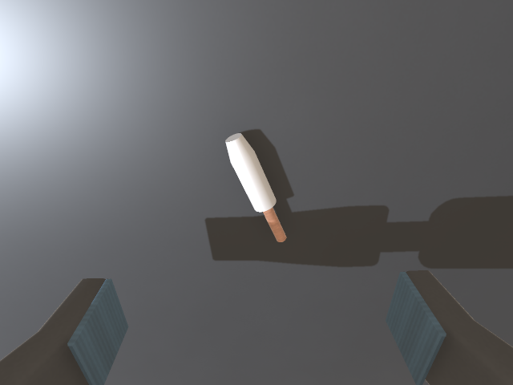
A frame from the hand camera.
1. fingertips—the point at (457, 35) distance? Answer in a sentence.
That's about 9.5 cm.
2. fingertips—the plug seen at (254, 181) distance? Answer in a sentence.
That's about 3.7 cm.
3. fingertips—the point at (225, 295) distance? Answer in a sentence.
That's about 5.0 cm.
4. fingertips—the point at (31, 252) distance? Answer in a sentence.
That's about 9.6 cm.
